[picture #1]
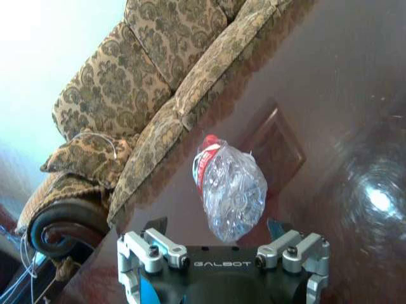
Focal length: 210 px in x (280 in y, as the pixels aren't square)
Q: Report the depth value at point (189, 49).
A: 4.5 ft
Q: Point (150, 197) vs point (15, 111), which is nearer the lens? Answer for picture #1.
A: Point (150, 197)
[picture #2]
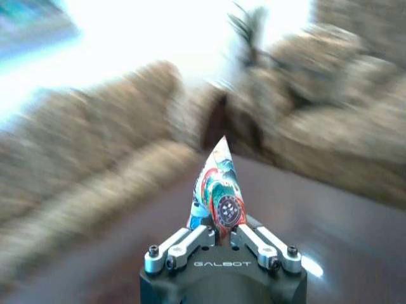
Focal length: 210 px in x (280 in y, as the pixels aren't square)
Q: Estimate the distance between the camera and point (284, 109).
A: 3.6 ft
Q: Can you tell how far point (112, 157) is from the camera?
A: 5.3 ft
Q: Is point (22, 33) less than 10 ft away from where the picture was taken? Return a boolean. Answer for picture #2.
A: True
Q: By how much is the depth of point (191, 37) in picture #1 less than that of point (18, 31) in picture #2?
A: 0.7 ft
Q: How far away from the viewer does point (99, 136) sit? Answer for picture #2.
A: 5.2 ft
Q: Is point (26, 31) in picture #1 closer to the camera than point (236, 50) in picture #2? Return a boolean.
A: True
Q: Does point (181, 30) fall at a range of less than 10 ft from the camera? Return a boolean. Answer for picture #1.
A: True
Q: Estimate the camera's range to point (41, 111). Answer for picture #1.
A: 5.3 ft
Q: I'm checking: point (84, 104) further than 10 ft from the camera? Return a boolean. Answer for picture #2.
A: False
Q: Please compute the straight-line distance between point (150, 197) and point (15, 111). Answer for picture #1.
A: 5.6 ft
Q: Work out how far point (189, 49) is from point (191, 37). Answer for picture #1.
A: 0.2 ft
